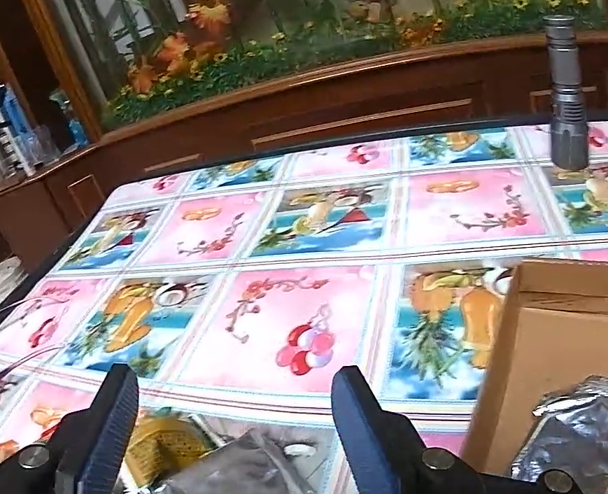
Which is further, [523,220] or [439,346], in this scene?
[523,220]

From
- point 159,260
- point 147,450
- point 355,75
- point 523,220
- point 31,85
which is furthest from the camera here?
point 31,85

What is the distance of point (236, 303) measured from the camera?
350mm

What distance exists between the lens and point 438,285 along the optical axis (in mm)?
304

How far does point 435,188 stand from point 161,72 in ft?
3.760

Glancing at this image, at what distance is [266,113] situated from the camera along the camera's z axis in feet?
4.065

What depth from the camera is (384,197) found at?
1.413ft

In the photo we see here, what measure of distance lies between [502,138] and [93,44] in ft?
4.548

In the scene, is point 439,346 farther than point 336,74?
No

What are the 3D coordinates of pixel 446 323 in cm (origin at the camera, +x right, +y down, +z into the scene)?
(9.5, 4.9, 27.1)

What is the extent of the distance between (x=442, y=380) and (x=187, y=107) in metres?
1.234

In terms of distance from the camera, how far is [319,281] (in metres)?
0.343

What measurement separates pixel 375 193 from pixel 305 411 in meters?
0.262

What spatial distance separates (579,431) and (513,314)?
0.093m

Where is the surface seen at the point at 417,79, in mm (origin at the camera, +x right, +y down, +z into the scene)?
(331, -466, 1118)

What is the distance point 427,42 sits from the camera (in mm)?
1096

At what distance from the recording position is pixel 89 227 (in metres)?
0.586

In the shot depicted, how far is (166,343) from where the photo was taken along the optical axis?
1.075ft

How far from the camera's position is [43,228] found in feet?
4.683

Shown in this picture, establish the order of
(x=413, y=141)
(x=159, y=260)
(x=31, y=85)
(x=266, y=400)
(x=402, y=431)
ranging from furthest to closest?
(x=31, y=85) → (x=413, y=141) → (x=159, y=260) → (x=266, y=400) → (x=402, y=431)

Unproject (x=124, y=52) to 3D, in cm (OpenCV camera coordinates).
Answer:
(-59.1, -67.7, 127.3)

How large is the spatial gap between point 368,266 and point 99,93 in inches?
54.87

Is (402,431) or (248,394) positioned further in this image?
(248,394)
